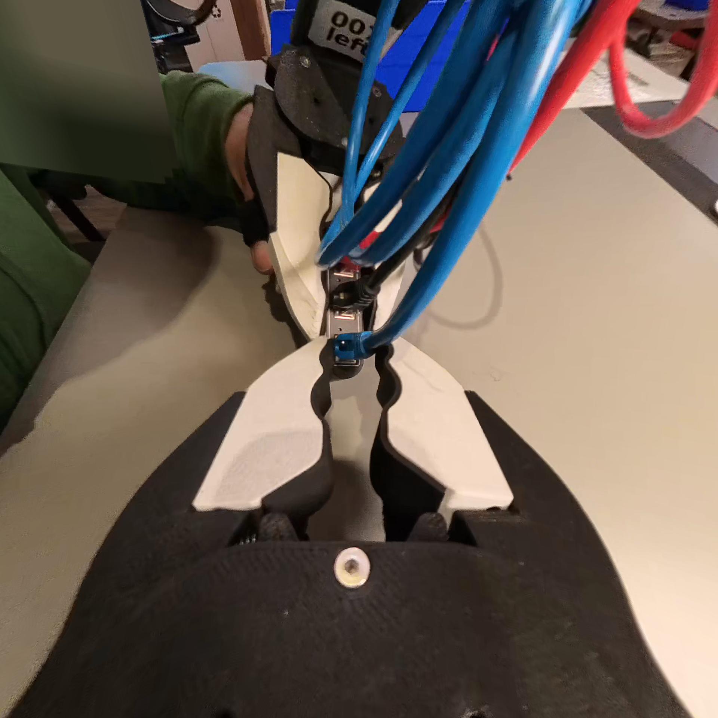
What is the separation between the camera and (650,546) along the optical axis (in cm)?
14.8

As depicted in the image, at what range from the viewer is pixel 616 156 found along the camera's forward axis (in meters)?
0.344

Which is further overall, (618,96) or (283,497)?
(618,96)

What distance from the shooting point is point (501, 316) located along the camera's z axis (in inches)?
8.94

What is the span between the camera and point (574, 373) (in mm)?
200

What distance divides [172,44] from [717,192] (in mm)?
747

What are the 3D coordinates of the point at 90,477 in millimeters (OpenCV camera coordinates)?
(-153, 68, 172)

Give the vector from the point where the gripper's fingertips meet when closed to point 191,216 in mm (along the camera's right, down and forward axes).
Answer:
(-168, -135, 159)

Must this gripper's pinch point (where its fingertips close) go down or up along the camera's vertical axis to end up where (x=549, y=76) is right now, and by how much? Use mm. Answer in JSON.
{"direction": "up", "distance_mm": 36}

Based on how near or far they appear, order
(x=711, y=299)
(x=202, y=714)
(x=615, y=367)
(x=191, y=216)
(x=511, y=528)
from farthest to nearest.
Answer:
(x=191, y=216)
(x=711, y=299)
(x=615, y=367)
(x=511, y=528)
(x=202, y=714)

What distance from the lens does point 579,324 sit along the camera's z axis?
221mm

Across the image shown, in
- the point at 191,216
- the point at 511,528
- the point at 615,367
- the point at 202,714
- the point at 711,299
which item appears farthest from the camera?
the point at 191,216

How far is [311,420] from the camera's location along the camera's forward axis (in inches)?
3.29

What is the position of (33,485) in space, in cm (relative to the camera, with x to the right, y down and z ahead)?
(-18.3, 7.1, 17.0)

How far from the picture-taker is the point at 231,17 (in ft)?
8.310

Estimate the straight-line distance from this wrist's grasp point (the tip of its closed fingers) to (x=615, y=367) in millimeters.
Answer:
182

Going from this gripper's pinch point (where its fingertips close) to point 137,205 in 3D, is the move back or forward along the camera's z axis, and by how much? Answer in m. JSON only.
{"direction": "forward", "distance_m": 0.165}

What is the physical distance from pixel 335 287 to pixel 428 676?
13.9 centimetres

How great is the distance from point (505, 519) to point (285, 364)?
78 mm

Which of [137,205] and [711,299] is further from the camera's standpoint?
[137,205]

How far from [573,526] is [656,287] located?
278mm

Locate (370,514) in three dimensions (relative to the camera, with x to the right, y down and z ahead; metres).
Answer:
(0.006, 0.082, 0.159)

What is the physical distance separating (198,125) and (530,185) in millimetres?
316

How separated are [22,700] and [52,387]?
230mm

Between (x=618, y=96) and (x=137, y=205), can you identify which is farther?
(x=137, y=205)

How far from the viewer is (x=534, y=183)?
320 millimetres

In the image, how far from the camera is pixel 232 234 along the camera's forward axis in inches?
11.32
